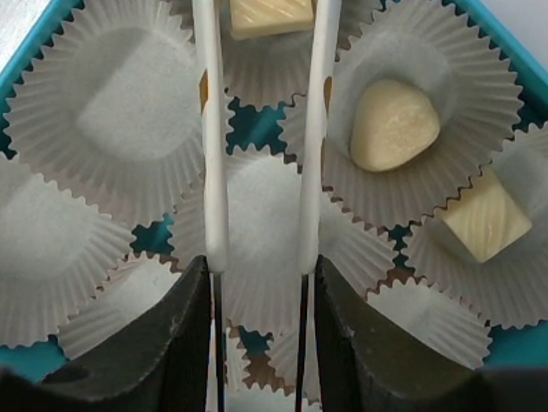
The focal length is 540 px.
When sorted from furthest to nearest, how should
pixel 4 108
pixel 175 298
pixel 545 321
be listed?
pixel 545 321, pixel 4 108, pixel 175 298

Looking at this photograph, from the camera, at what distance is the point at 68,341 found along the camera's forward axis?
0.661ft

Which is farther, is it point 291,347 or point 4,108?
point 291,347

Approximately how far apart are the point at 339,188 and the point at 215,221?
5.5cm

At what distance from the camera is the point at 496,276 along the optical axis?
0.203 metres

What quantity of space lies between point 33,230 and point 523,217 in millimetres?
183

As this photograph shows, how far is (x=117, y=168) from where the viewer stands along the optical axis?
0.640 ft

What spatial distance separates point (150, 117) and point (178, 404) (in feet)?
0.456

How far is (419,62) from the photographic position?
0.188 m

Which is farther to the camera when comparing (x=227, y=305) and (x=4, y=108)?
(x=227, y=305)

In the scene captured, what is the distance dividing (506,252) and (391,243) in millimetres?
55

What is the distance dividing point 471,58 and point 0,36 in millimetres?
165

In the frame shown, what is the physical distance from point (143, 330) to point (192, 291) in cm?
2.2

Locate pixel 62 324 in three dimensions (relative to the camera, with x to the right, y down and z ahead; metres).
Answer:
(-0.075, 0.042, 0.191)

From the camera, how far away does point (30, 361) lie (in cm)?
19.3

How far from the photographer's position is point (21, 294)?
0.670ft

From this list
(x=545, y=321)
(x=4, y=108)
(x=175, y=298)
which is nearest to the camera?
(x=175, y=298)

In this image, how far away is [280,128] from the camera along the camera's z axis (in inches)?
6.85

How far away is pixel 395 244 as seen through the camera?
0.193 meters

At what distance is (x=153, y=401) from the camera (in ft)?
0.203

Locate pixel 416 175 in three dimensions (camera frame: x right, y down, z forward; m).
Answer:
(0.050, -0.011, 0.187)

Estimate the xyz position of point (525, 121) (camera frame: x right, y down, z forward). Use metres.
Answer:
(0.083, -0.028, 0.176)
